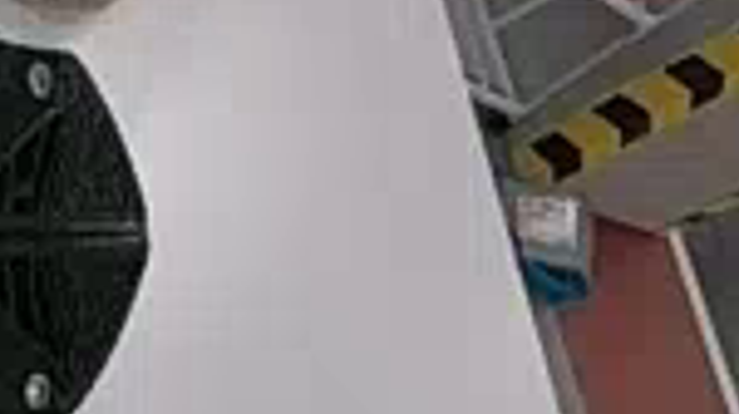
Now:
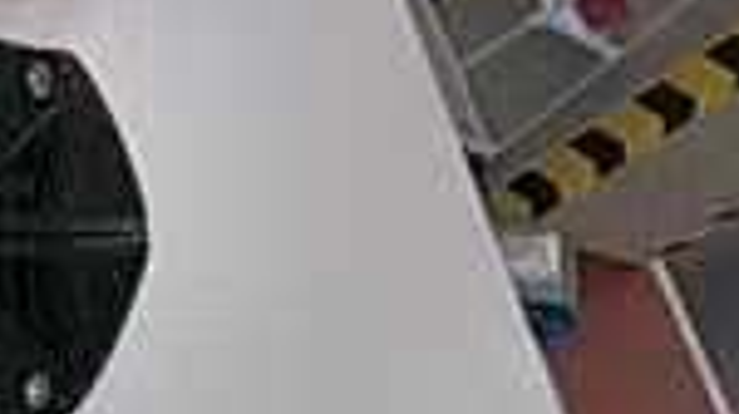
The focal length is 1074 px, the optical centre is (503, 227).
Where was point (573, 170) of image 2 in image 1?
[598, 135]
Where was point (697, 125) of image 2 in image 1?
[725, 100]
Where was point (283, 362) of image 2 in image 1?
[288, 354]
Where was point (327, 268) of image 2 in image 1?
[339, 259]
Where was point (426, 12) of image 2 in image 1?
out of view
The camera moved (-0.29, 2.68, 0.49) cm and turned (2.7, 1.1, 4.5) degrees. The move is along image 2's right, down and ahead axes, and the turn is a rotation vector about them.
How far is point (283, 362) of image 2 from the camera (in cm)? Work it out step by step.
Match in image 1: (288, 354)
Lens distortion: small
With the camera's turn undone = (288, 354) rotated by (-2.7, -1.1, -4.5) degrees = (278, 424)
Shift in y = 424 − 362 = 62 px
Pixels from centre = 424 − 227 = 197 px
Depth = (focal length × move down − pixels from centre × move ahead) ÷ shift = (1074 × 2.68 − 197 × 0.49) ÷ 62 = (2878.32 − 96.53) ÷ 62 = 2781.79 ÷ 62 = 44.9 cm
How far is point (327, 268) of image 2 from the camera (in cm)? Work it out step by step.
Match in image 1: (339, 259)
Lens distortion: small
With the camera's turn undone = (339, 259) rotated by (-2.7, -1.1, -4.5) degrees = (322, 324)
Shift in y = 324 − 268 = 56 px
Pixels from centre = 324 − 227 = 97 px
Depth = (focal length × move down − pixels from centre × move ahead) ÷ shift = (1074 × 2.68 − 97 × 0.49) ÷ 56 = (2878.32 − 47.53) ÷ 56 = 2830.79 ÷ 56 = 50.5 cm
